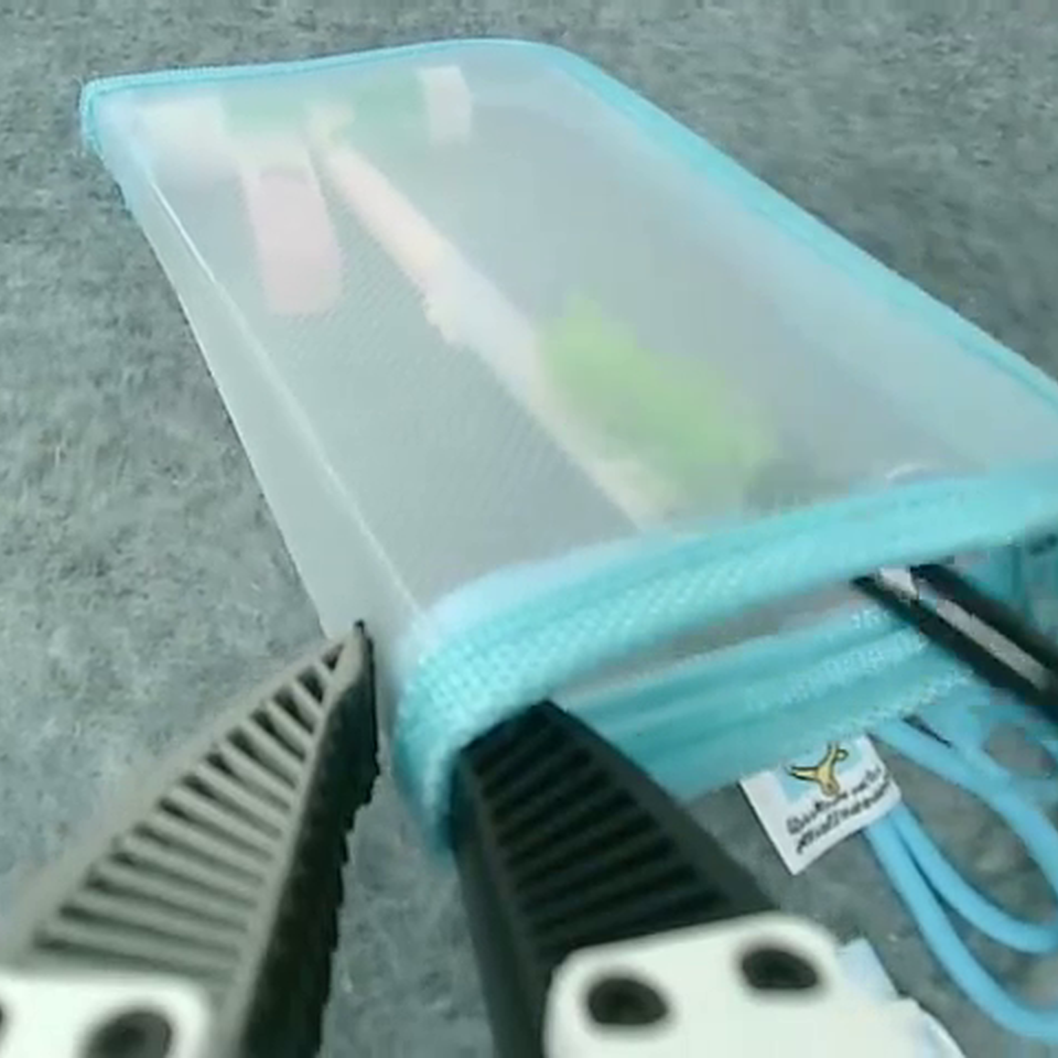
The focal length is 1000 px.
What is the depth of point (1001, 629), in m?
0.132
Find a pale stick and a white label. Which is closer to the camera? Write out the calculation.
Pale stick: pixel (455, 298), depth ≈ 20.1 cm
White label: pixel (810, 801), depth ≈ 17.2 cm
Compare the depths: 17.2 < 20.1
Answer: white label
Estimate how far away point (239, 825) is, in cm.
9.2
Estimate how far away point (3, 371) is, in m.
0.192
